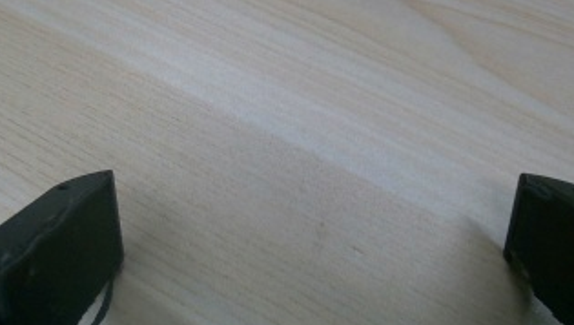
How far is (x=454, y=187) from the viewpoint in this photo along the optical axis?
4.19 inches

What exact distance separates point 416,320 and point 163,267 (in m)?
0.061

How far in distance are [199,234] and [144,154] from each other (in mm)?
29

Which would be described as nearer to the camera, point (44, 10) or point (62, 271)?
point (62, 271)

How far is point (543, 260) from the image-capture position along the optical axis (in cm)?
7.6

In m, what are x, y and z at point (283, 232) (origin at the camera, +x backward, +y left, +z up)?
(-0.100, 0.001, -0.018)

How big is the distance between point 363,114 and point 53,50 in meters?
0.101

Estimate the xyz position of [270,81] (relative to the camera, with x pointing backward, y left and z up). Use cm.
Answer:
(-12.1, 0.5, 2.5)

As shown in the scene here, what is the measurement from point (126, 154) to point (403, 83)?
0.084m

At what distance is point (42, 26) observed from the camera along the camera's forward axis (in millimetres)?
130

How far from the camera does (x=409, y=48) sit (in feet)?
0.417

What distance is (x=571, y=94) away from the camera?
0.395 feet

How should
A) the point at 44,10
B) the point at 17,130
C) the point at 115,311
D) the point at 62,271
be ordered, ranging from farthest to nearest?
the point at 44,10
the point at 17,130
the point at 115,311
the point at 62,271

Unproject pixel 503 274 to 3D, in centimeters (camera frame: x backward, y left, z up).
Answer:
(-9.7, -5.2, -2.7)

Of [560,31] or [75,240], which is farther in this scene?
[560,31]

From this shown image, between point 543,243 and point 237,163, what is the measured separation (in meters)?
0.072

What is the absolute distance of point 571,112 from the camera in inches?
4.62

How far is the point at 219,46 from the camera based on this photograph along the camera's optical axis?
0.126 metres

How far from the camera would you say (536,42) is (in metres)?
0.129

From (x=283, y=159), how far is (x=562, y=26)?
0.105 metres

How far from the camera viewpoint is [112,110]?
0.379 feet

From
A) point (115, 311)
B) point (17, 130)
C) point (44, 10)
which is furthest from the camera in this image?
point (44, 10)

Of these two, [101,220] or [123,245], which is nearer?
[101,220]
